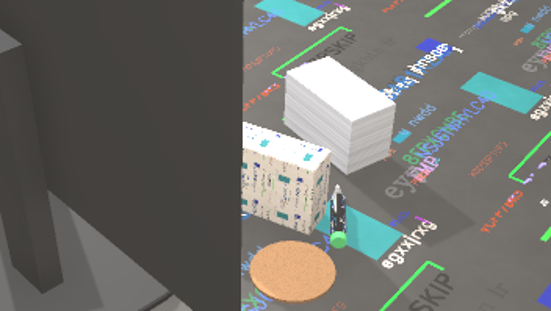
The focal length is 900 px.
Prompt: What is the depth value of the coaster near (291, 272)?
Response: 91.7 cm

Prompt: Between the spot at pixel (82, 291) and the box near (338, 113), which is nearer the lens?
Response: The spot at pixel (82, 291)

Prompt: Camera-to-spot at pixel (249, 97) range?
Response: 117.9 cm

Prompt: Give the depth of the spot at pixel (323, 183) relative to the camera.
Response: 95.6 cm

